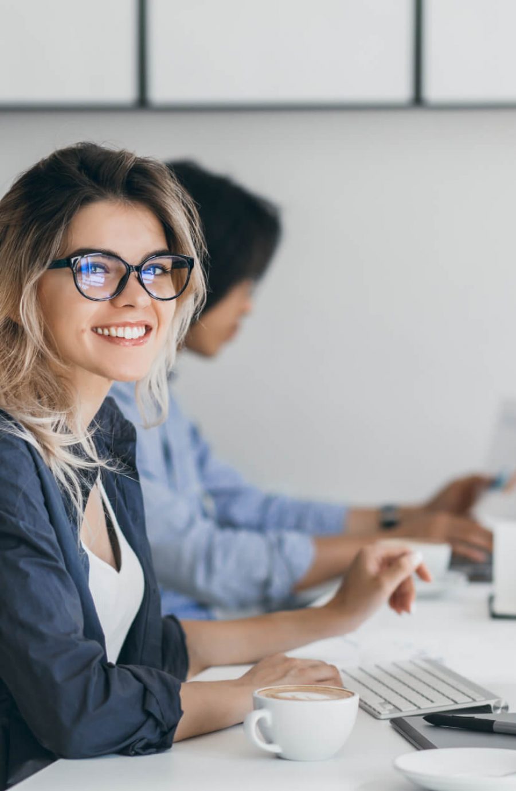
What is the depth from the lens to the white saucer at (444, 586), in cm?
227.7
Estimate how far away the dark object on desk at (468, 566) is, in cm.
250.1
